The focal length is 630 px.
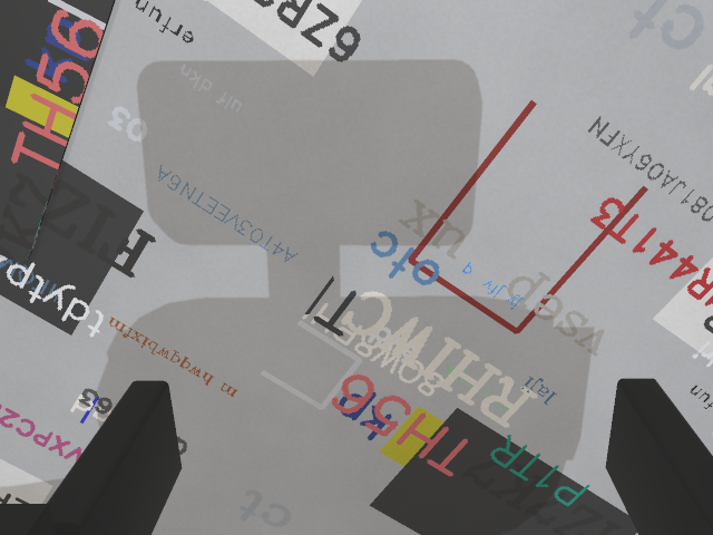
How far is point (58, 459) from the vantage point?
6.72 inches

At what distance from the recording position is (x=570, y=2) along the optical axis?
0.401 feet

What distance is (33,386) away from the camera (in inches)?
6.39

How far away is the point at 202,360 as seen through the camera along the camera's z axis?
15.7cm

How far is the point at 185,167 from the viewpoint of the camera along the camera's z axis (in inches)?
5.47

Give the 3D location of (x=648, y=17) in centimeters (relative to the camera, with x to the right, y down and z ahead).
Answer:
(5.8, -4.9, 12.2)

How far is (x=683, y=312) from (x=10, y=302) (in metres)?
0.16

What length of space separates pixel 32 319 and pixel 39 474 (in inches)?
1.87

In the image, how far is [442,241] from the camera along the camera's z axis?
142 mm

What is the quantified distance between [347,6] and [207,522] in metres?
0.14

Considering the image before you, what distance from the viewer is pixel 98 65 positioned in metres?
0.13

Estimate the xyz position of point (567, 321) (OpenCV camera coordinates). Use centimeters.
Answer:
(5.0, 1.3, 14.8)

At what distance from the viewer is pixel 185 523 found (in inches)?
6.96

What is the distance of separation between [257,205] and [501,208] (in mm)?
54

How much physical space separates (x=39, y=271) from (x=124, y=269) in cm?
2.0

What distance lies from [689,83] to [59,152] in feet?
0.44

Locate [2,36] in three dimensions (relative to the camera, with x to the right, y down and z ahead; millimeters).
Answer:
(-72, -47, 130)

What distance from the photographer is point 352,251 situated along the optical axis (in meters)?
0.14

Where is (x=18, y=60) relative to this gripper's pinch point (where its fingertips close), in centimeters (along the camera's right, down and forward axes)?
(-7.5, -6.9, 2.8)
